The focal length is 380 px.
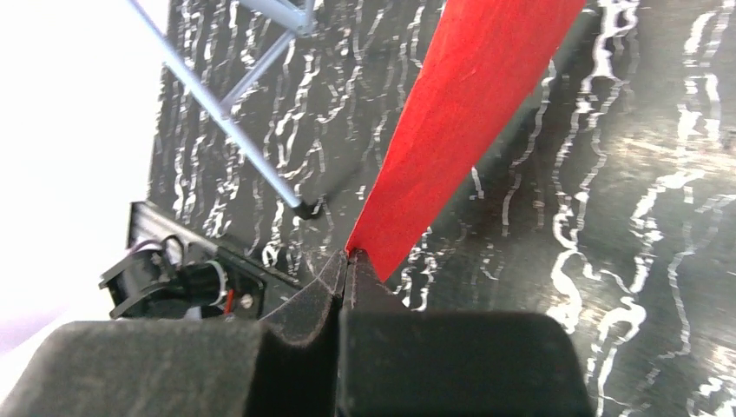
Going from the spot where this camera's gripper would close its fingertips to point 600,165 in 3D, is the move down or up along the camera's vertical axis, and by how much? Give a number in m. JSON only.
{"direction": "up", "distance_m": 0.053}

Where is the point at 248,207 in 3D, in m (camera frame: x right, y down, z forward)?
(-0.170, -0.007, 0.534)

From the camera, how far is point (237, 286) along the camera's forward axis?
1.771 feet

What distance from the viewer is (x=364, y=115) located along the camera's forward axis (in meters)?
0.413

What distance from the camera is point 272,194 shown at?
0.504m

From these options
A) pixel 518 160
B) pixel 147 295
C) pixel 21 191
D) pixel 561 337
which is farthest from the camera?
pixel 21 191

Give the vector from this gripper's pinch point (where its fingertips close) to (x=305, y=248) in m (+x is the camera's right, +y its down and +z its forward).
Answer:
(-0.070, 0.026, 0.318)

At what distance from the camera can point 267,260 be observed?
50.9cm

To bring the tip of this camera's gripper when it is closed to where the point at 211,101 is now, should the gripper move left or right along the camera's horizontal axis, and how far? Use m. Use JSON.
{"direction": "left", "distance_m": 0.133}

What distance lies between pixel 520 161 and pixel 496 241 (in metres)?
0.072

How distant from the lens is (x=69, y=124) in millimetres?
625

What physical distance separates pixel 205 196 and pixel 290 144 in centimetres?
20.9

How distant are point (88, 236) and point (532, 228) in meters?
0.760

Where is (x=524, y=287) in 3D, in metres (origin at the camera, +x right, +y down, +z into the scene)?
(0.131, 0.063, 0.315)

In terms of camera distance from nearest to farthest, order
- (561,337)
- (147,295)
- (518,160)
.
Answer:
(561,337) → (518,160) → (147,295)

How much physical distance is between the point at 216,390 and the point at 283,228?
1.549 ft

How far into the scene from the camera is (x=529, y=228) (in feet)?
1.028

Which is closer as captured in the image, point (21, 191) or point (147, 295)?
point (147, 295)

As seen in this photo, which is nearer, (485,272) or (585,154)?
(585,154)

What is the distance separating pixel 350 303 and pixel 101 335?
0.061 metres

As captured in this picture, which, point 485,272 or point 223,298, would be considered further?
point 223,298

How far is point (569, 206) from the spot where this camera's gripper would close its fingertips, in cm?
22.2

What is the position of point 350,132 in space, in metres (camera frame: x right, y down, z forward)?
(-0.021, -0.090, 0.425)

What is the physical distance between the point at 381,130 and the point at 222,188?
0.296 metres

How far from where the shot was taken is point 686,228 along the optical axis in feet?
0.829

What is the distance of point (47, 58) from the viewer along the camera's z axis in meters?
0.583

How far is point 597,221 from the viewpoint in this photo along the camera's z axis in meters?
0.284
